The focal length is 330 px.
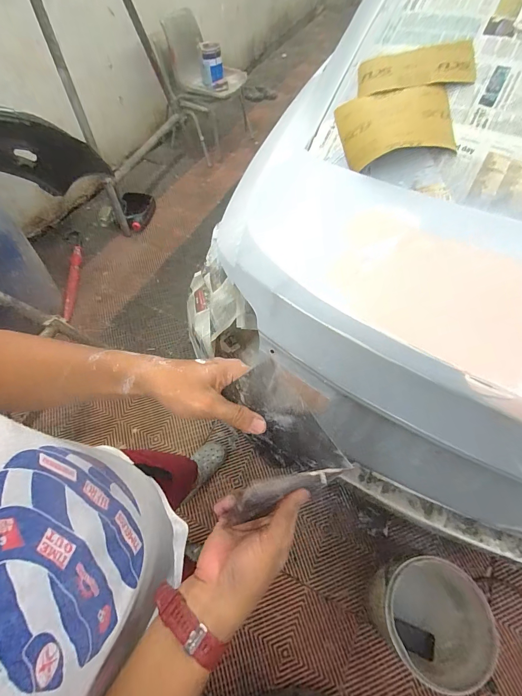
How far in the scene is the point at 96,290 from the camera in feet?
6.114

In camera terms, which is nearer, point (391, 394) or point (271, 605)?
point (391, 394)

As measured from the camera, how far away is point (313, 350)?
542 mm

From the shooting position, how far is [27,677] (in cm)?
20.5

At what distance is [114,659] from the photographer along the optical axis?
32.7cm

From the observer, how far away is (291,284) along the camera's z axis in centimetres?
52.3

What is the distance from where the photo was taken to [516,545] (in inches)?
33.90

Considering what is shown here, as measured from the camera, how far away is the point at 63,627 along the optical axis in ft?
0.803

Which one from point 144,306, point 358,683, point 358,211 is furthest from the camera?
point 144,306

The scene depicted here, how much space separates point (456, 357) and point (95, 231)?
2309mm

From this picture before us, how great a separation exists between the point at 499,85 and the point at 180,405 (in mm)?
851

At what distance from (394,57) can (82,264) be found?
188.0cm

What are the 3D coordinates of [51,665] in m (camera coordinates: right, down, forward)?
(-0.145, 0.219, 0.225)

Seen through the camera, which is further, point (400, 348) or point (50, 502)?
point (400, 348)

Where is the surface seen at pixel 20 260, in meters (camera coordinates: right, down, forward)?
(-1.022, -0.371, 1.386)

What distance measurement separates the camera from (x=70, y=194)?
7.094 ft

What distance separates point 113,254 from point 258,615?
2039 mm

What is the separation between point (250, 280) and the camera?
578mm

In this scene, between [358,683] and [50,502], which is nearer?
[50,502]

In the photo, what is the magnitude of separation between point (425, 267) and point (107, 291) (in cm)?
176.6

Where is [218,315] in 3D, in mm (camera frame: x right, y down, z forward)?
(-91, -71, 702)

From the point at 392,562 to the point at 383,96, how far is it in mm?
1440

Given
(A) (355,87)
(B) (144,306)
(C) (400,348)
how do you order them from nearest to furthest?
(C) (400,348)
(A) (355,87)
(B) (144,306)
